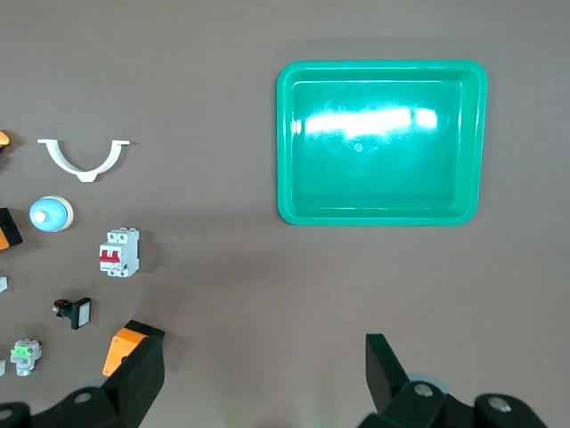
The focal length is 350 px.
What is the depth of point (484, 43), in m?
0.552
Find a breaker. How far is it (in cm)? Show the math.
Pixel: (119, 251)
Edges: (118, 229), (118, 276)
Apparent span = 276 - 229 = 47 px
Actual span ~ 7.9 cm
Distance = focal length * actual span / apparent span = 350 * 7.9 / 47 = 58.8 cm
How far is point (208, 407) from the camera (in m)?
0.675
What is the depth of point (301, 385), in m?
0.660
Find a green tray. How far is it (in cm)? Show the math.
Pixel: (380, 137)
Edges: (277, 142), (482, 142)
Apparent span = 482 - 277 = 205 px
Actual span ~ 33.3 cm
Distance = focal length * actual span / apparent span = 350 * 33.3 / 205 = 56.9 cm
